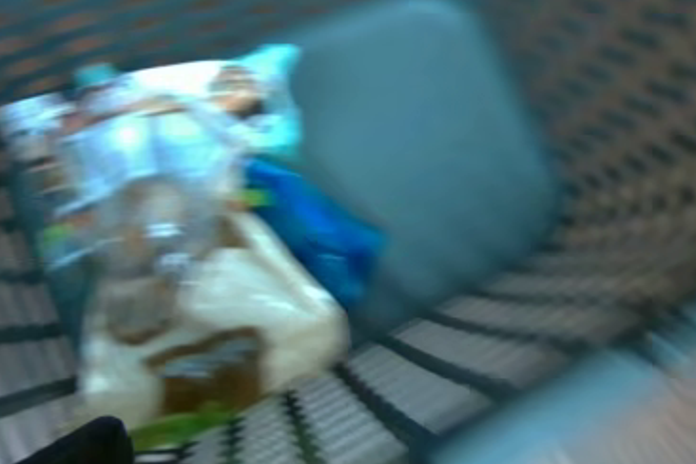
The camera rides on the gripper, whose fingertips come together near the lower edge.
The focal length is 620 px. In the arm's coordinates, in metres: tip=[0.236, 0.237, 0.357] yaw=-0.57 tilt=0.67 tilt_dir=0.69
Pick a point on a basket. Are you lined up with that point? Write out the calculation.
Basket: at (618, 97)
Spot straight below the gripper: (294, 374)
Offset right in the image: about 0.191 m
Offset up in the image: about 0.174 m
Image right, in the arm's axes = (cos(yaw), sin(yaw)) = (cos(-0.57), sin(-0.57)) = (0.842, -0.540)
Image up, in the arm's axes = (-sin(yaw), cos(yaw)) = (0.540, 0.842)
Move = offset right * image right + offset up * image up = 0.191 * (0.842, -0.540) + 0.174 * (0.540, 0.842) = (0.255, 0.043) m
Target = tip + move = (0.236, 0.237) + (0.255, 0.043) = (0.491, 0.280) m
Distance to move = sqrt(0.255^2 + 0.043^2) = 0.259 m
Lined up (within 0.02 m)? 0.259 >= 0.02, so no
